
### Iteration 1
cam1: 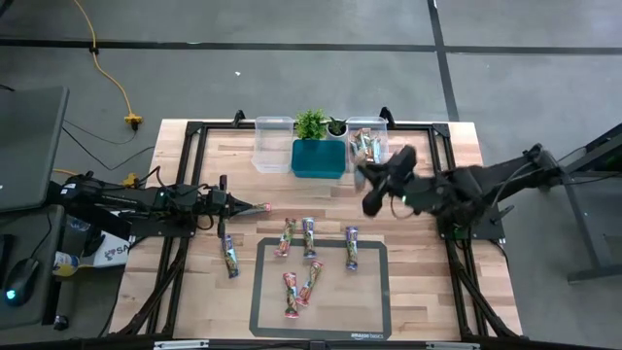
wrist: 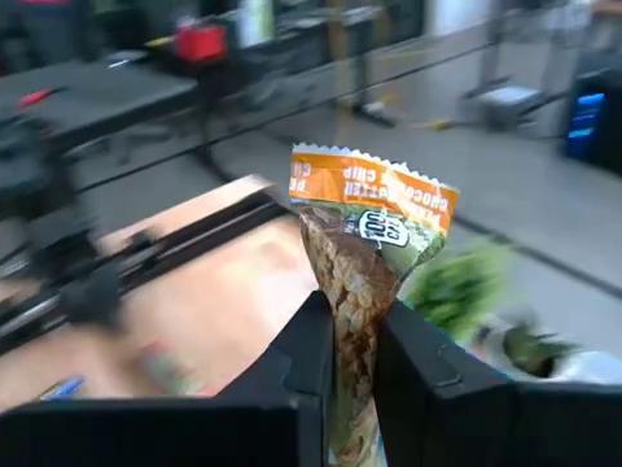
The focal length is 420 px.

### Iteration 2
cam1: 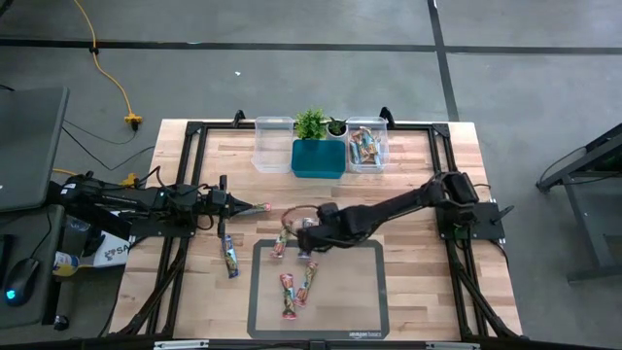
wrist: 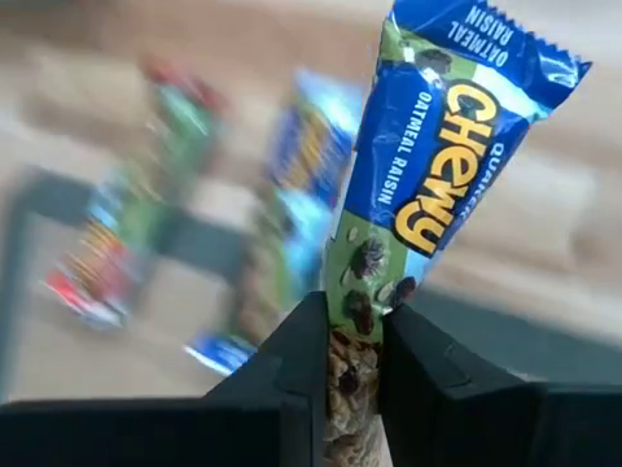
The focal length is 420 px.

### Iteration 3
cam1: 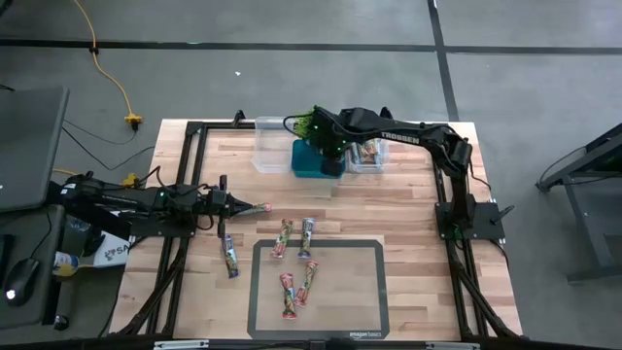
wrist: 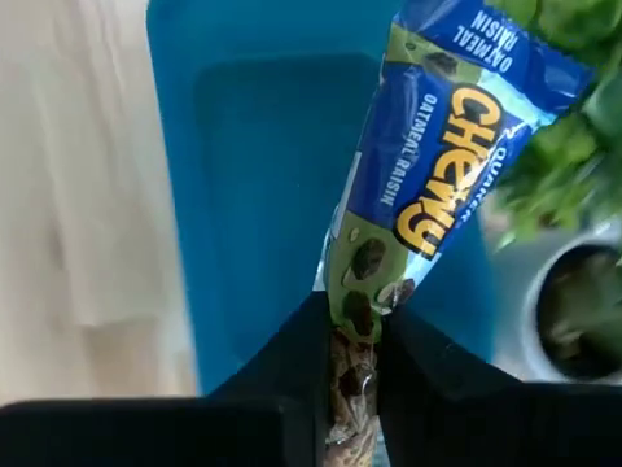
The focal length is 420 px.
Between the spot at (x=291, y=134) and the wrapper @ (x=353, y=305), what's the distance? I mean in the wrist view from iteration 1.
About 3.25 m
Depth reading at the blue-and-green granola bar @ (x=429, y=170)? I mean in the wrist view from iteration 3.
About 0.08 m
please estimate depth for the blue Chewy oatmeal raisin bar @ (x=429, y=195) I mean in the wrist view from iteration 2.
About 0.08 m
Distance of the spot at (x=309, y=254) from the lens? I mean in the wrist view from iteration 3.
About 0.23 m
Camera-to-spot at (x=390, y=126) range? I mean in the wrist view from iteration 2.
About 0.08 m
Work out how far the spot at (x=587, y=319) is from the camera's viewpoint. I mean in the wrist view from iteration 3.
About 0.17 m
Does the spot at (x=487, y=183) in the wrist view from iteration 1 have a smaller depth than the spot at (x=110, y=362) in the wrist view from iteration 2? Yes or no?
No
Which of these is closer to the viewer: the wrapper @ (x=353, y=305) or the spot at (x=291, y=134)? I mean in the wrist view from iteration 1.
The wrapper @ (x=353, y=305)
